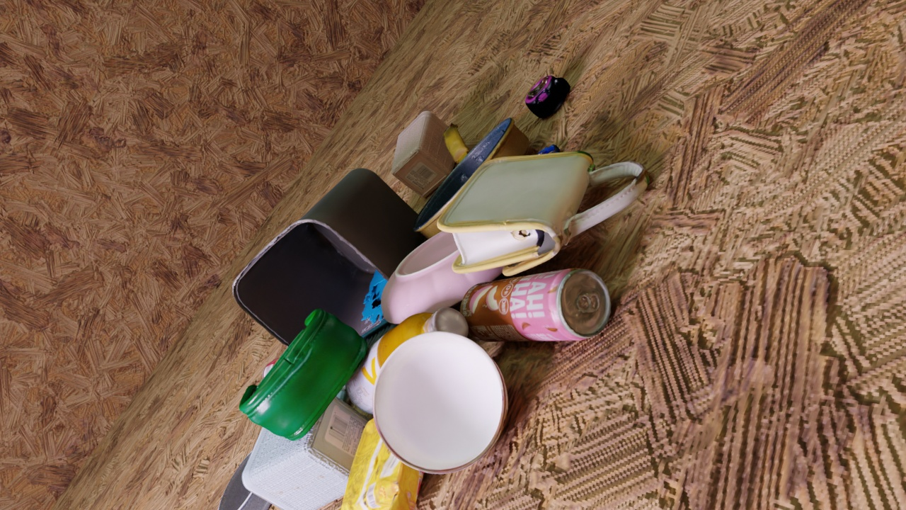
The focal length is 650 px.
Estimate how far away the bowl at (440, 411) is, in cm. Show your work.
Edge pixels: (440, 331), (440, 473)
Real span ≈ 12.1 cm
Apparent span = 473 - 331 = 142 px
Distance from the camera = focal length × real span / apparent span = 650 × 12.1 / 142 = 55.4 cm
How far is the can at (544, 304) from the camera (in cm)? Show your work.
Edge pixels: (460, 304), (610, 304)
Real span ≈ 13.1 cm
Apparent span = 610 - 460 = 150 px
Distance from the camera = focal length × real span / apparent span = 650 × 13.1 / 150 = 56.8 cm
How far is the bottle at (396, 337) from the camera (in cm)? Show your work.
Edge pixels: (349, 400), (458, 311)
Real span ≈ 14.1 cm
Apparent span = √((458 - 349)² + (400 - 311)²) = 141 px
Distance from the camera = focal length × real span / apparent span = 650 × 14.1 / 141 = 65.0 cm
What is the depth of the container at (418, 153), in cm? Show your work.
Edge pixels: (446, 124), (397, 178)
Real span ≈ 12.7 cm
Apparent span = √((446 - 397)² + (178 - 124)²) = 73 px
Distance from the camera = focal length × real span / apparent span = 650 × 12.7 / 73 = 113.1 cm
